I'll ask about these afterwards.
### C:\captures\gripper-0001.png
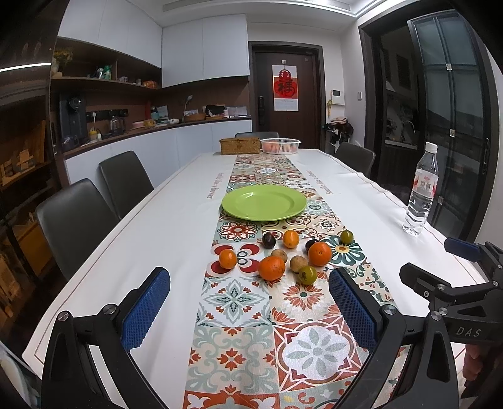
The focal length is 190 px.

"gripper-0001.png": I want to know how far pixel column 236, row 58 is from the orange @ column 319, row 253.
220 cm
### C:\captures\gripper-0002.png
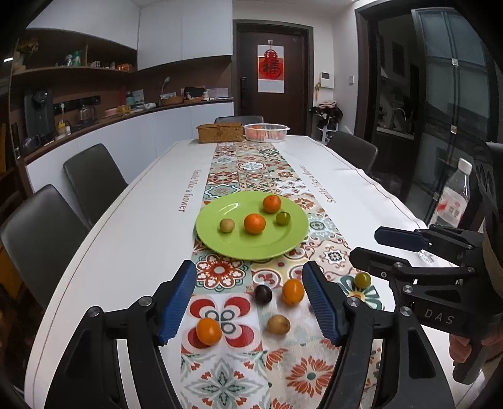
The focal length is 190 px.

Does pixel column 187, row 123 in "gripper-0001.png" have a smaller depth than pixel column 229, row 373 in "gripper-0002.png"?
no
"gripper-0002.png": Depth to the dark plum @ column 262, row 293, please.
24 cm
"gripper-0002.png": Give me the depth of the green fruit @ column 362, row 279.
24 cm
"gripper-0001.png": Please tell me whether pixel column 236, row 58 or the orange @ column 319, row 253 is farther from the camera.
pixel column 236, row 58
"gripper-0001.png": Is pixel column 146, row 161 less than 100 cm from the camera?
no
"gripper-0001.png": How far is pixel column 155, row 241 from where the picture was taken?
39 cm
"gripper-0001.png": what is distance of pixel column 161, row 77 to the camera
167 cm
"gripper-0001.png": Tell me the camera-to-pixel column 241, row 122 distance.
198 cm
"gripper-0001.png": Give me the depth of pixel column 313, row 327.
20 cm
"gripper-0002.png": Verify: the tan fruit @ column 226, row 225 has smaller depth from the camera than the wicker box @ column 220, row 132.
yes
